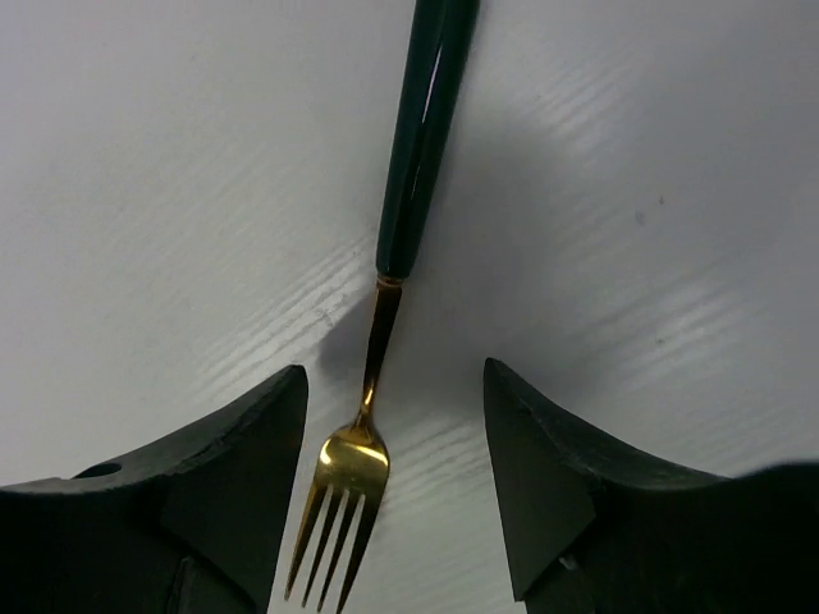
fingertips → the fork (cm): 4
